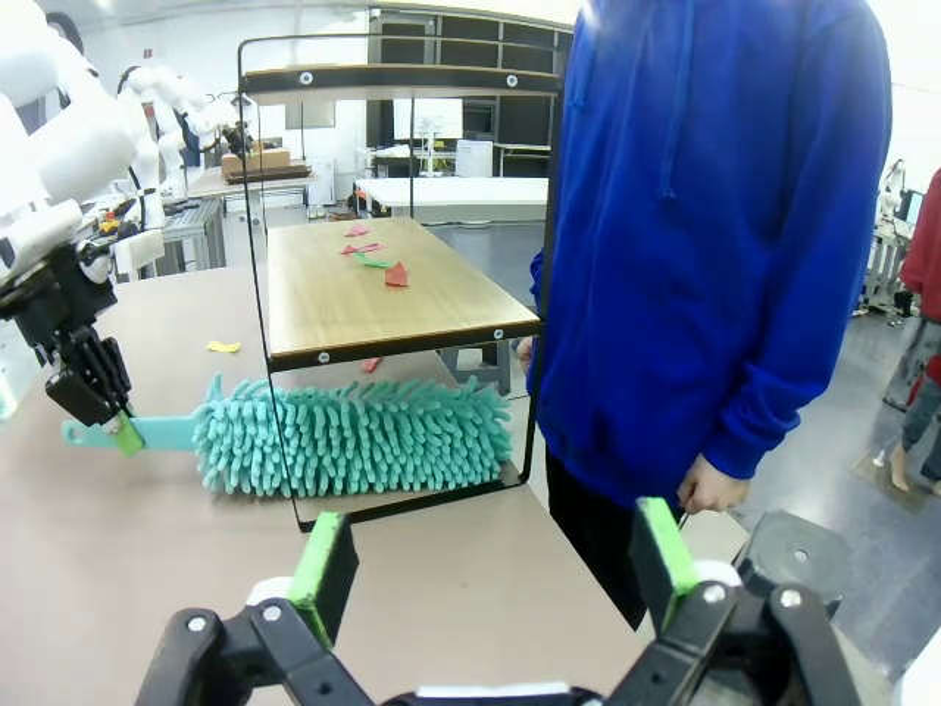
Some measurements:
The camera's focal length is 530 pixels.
How wide is the fluffy teal microfibre duster seen at (353, 437), so I know how far to open the claw?

Around 3.9 inches

depth check: the fluffy teal microfibre duster seen at (353, 437) vs the blue hoodie seen at (706, 219), which is farther

The fluffy teal microfibre duster

